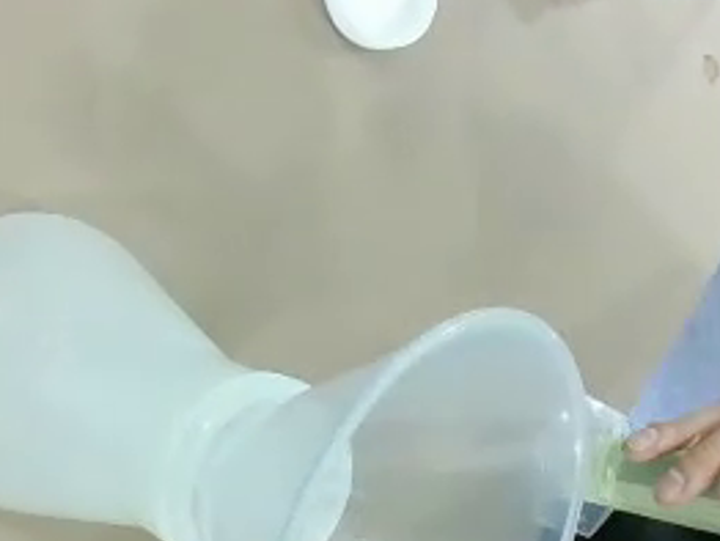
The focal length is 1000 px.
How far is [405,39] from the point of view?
1.420 feet

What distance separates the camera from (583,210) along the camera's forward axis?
1.728 ft

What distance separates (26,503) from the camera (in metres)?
0.318

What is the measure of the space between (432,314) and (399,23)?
13.4cm

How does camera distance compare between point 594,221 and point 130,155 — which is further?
point 594,221

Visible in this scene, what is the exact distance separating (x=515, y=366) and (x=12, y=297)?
19.3 centimetres

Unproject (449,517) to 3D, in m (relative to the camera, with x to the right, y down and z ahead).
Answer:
(0.020, 0.054, 0.214)

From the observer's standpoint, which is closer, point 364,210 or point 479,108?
point 364,210

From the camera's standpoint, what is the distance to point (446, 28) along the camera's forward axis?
0.455 meters

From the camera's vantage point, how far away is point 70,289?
32.0 centimetres

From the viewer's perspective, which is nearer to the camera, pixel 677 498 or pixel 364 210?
pixel 677 498

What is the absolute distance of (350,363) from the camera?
438mm

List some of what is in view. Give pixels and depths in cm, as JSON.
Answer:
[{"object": "thin funnel", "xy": [413, 501], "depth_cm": 21.4}]

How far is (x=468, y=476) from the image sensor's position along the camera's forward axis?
0.213 m

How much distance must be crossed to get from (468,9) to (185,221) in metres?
0.178

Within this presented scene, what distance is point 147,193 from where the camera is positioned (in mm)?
370

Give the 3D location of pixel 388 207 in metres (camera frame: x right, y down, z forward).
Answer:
(0.013, -0.028, 0.443)

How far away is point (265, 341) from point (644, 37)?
0.296 meters
